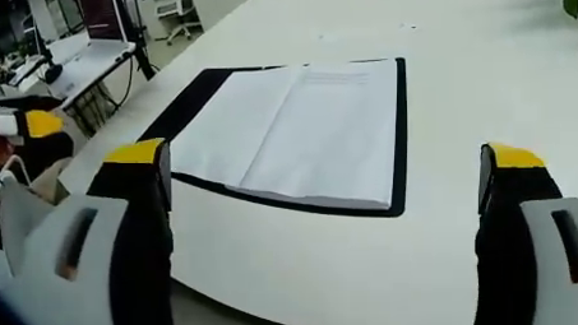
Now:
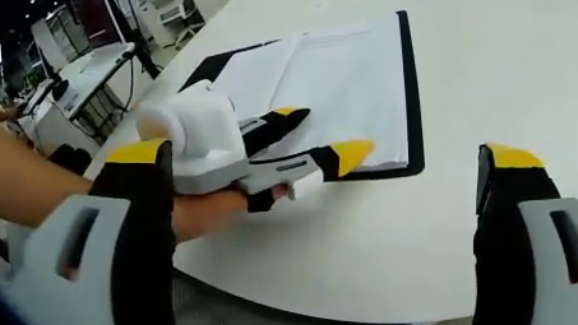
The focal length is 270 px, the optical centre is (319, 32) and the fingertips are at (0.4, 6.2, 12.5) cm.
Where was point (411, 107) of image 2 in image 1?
[399, 155]
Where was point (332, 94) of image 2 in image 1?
[327, 134]
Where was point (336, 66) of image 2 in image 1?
[333, 106]
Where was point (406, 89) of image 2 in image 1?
[396, 138]
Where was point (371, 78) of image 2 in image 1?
[365, 123]
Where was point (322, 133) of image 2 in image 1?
[313, 169]
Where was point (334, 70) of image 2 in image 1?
[331, 110]
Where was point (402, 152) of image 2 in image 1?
[386, 195]
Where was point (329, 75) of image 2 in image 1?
[326, 114]
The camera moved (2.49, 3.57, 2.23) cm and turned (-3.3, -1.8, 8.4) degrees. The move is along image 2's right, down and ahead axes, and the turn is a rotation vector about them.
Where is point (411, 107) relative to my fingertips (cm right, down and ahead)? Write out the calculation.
Match in image 1: (399, 155)
Lens distortion: too large to triangulate
Depth by eye ≈ 28.1 cm
Right of the camera ≈ 10.2 cm
Down from the camera ≈ 8.4 cm
Offset = (right, down, depth) − fingertips = (10.2, 8.4, 28.1) − (0.4, 6.2, 12.5) = (9.8, 2.2, 15.6) cm
Would the fingertips close on that exact spot? no
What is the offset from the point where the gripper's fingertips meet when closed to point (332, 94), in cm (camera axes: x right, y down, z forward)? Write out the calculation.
Match in image 1: (327, 134)
Lens distortion: too large to triangulate
Depth by eye ≈ 33.6 cm
Right of the camera ≈ 1.6 cm
Down from the camera ≈ 7.9 cm
Offset = (right, down, depth) − fingertips = (1.6, 7.9, 33.6) − (0.4, 6.2, 12.5) = (1.2, 1.7, 21.1) cm
Would the fingertips close on that exact spot? no
